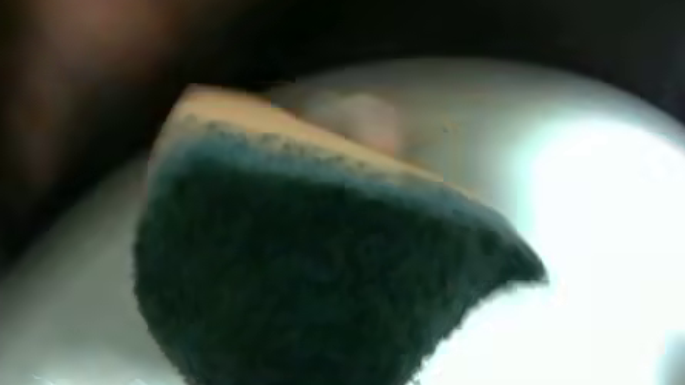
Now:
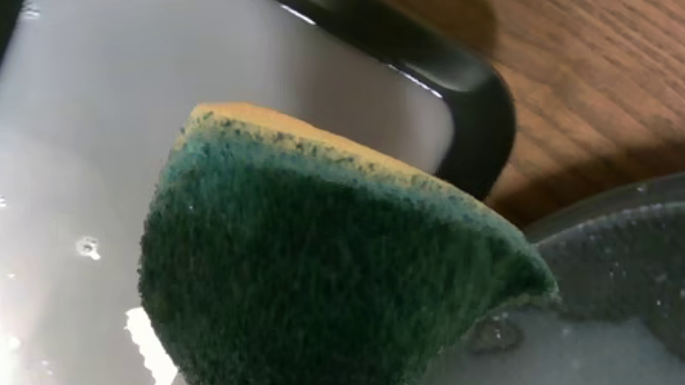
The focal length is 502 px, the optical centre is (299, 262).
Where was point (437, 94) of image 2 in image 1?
out of view
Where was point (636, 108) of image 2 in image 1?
out of view
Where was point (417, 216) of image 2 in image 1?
on the gripper
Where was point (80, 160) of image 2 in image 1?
out of view
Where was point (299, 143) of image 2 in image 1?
moved
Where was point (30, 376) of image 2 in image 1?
out of view
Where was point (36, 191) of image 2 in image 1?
out of view
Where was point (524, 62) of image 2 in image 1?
out of view
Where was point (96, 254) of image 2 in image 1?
out of view
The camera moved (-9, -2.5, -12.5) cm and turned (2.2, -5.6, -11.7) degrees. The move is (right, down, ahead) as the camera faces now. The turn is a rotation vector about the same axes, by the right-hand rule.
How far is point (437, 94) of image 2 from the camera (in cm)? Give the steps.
Match in image 1: out of view, so can't triangulate
Estimated depth: about 20.0 cm
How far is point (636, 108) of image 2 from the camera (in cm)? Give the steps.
Match in image 1: out of view, so can't triangulate
Estimated depth: about 21.0 cm
